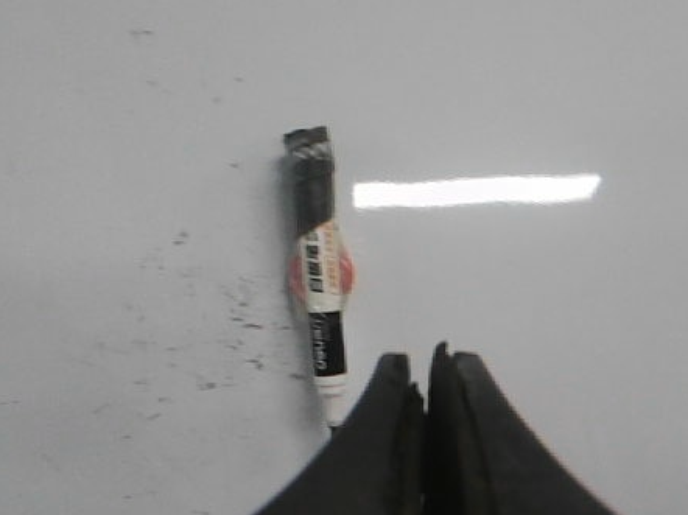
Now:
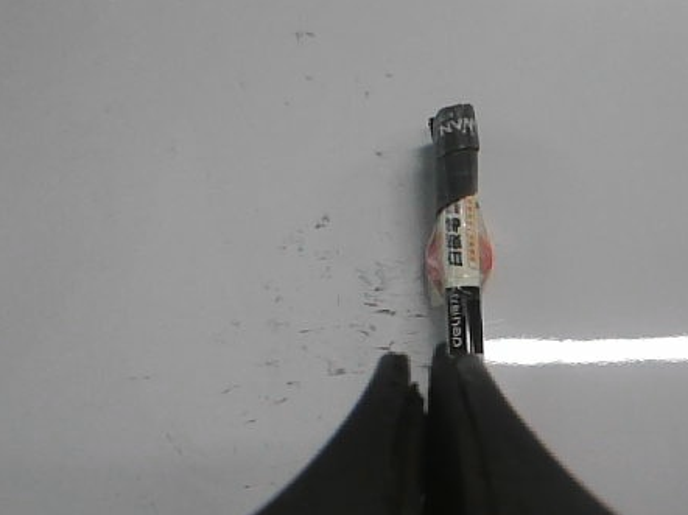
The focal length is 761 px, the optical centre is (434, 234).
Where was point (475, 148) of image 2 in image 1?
[331, 171]
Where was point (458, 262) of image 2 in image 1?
[319, 288]
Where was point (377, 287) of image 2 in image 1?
[242, 302]
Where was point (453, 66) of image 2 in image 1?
[308, 70]
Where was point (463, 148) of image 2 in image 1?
[318, 175]
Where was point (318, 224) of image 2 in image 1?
[176, 241]
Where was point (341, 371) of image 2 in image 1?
[212, 385]
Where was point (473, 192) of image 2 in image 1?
[331, 216]
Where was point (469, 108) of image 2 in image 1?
[323, 130]
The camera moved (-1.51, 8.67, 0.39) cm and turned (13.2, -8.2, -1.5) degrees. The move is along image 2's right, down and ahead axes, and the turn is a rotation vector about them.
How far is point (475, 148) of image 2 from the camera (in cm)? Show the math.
Same point in image 1: (331, 171)
Lens distortion: small
Corrected for the turn = (331, 171) rotated by (-13.2, 8.2, 1.5) degrees = (440, 346)
Parallax in y = 346 − 148 = 198 px
Pixels from centre = 346 − 234 = 112 px
Depth = (focal length × move down − pixels from centre × move ahead) ÷ parallax = (761 × 8.67 − 112 × 0.39) ÷ 198 = (6597.87 − 43.68) ÷ 198 = 6554.19 ÷ 198 = 33.1 cm
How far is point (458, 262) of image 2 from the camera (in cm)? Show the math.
Same point in image 1: (319, 288)
Lens distortion: small
Corrected for the turn = (319, 288) rotated by (-13.2, 8.2, 1.5) degrees = (423, 467)
Parallax in y = 467 − 262 = 205 px
Pixels from centre = 467 − 234 = 233 px
Depth = (focal length × move down − pixels from centre × move ahead) ÷ parallax = (761 × 8.67 − 233 × 0.39) ÷ 205 = (6597.87 − 90.87) ÷ 205 = 6507 ÷ 205 = 31.7 cm
